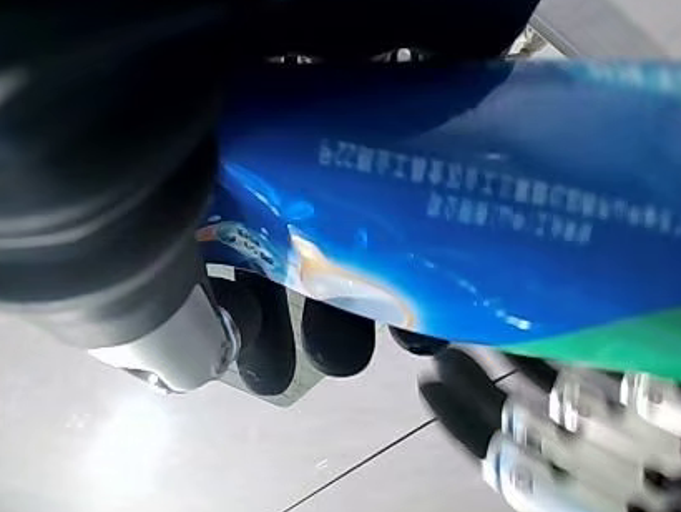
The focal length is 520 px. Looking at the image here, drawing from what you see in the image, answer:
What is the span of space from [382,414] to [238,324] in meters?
0.604

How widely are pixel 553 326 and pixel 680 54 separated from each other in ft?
1.708

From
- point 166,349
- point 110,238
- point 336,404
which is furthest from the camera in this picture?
point 336,404

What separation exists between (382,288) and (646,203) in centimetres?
3.8

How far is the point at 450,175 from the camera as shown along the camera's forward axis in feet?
0.248

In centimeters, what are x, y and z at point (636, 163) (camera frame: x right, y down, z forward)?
(3.6, -1.1, 7.0)

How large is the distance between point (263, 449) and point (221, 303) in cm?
69.0

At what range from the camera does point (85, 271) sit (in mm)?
65

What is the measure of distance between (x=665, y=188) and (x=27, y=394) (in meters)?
0.812

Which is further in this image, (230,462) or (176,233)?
(230,462)

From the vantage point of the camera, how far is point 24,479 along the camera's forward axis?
84.9 centimetres

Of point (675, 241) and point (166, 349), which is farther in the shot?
point (166, 349)

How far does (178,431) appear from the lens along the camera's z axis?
728 millimetres

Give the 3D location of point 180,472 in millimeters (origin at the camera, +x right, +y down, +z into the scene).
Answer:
(-262, 354, 803)

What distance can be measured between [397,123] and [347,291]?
0.096 feet

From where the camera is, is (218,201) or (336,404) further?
(336,404)

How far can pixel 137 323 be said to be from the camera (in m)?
0.078

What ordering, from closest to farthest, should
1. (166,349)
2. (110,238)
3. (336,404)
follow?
(110,238), (166,349), (336,404)

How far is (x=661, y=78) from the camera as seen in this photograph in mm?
79

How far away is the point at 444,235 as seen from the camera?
7.7 centimetres

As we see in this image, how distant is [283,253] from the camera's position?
0.095 m

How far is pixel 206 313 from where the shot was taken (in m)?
0.097

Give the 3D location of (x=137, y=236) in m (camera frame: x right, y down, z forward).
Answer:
(-0.026, -0.003, 0.066)
